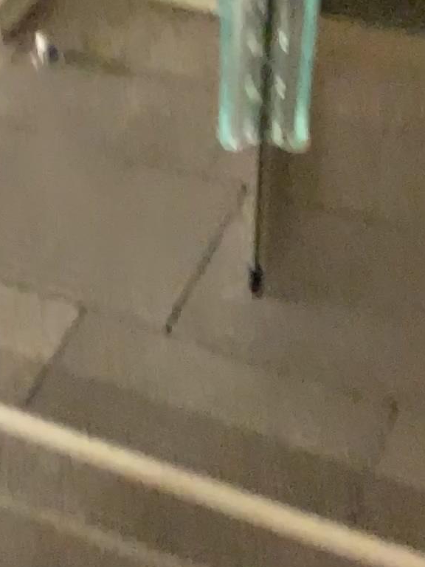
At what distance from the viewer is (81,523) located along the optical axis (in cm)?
223

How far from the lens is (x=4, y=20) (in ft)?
12.4

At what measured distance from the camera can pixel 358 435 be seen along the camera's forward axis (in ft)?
8.81

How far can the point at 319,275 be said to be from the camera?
3.02 metres

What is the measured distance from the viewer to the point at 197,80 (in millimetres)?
3565

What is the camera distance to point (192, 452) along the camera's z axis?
2.64 metres

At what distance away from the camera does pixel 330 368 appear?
2.82 metres

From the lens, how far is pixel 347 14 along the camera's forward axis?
3.80m

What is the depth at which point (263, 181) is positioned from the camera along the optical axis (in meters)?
3.06

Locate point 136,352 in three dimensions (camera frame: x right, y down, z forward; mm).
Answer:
(-183, 167, 2852)
